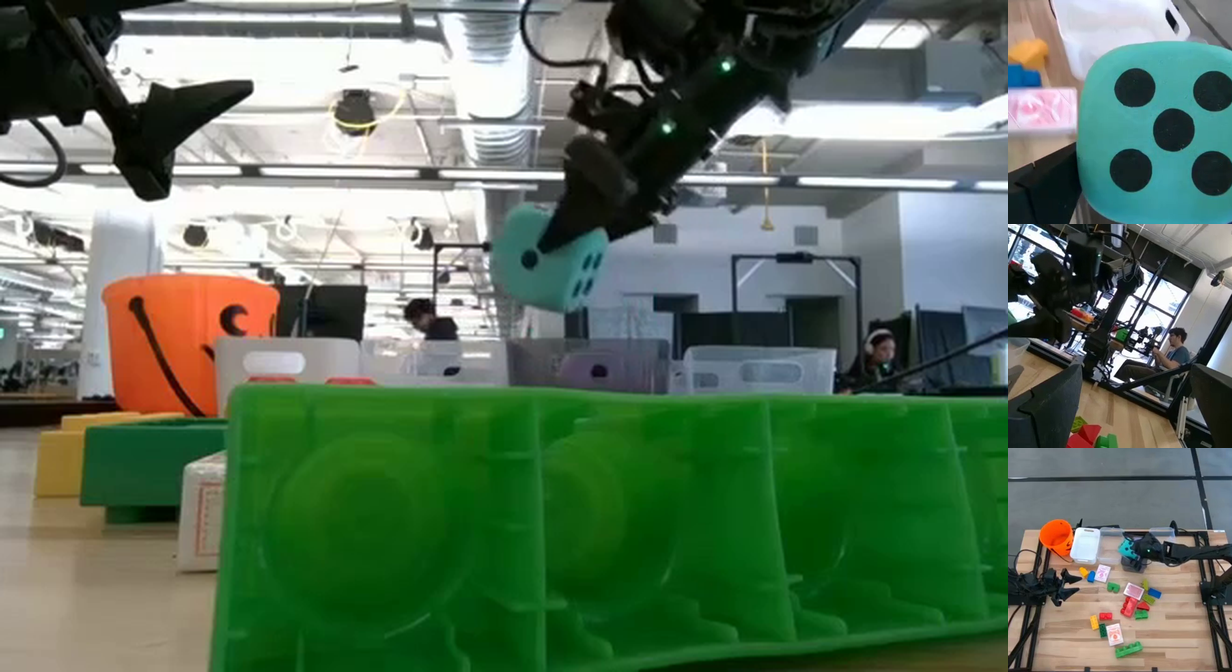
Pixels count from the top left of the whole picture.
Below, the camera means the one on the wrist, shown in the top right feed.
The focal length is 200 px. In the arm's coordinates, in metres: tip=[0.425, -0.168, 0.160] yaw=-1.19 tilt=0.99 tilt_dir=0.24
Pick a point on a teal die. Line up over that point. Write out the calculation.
Teal die: at (1171, 132)
Spot straight below the gripper: (1167, 147)
Offset right in the picture ≈ -0.008 m
Offset up in the picture ≈ -0.009 m, ignoring height (the point only appears above the landing spot because of the viewpoint)
Picture right, in the arm's axes = (cos(yaw), sin(yaw)) = (cos(-1.19), sin(-1.19)) = (0.372, -0.928)
Picture up, in the arm's axes = (-sin(yaw), cos(yaw)) = (0.928, 0.372)
Move = offset right × picture right + offset up × picture up = -0.008 × (0.372, -0.928) + (-0.009) × (0.928, 0.372) = (-0.011, 0.004) m
New position = tip + move = (0.425, -0.168) + (-0.011, 0.004) = (0.414, -0.164) m
Length of the move = √((-0.011)² + 0.004²) = 0.012 m
Lined up before moving (within 0.02 m)? 0.012 < 0.02, so yes
